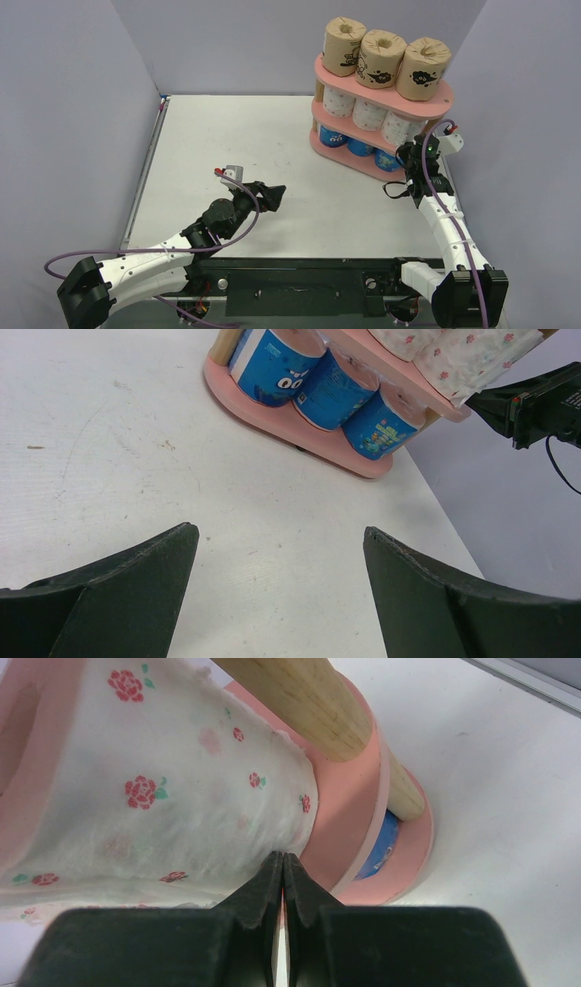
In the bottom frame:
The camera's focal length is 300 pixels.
nearer of the spot at (89, 826) and the wooden post at (316, 700):
The spot at (89, 826)
nearer of the spot at (284, 848) and the spot at (142, 872):
The spot at (142, 872)
nearer of the spot at (131, 940) and the spot at (122, 678):
The spot at (131, 940)
nearer of the spot at (381, 855) and the spot at (215, 789):
The spot at (215, 789)
real distance the spot at (381, 855) to the wooden post at (316, 700):
19 cm
dist the spot at (89, 826) to the spot at (284, 848):
8 cm
the spot at (131, 940)–the spot at (142, 872) distance:
7 cm
the spot at (215, 789)–the spot at (122, 678) distance:
4 cm
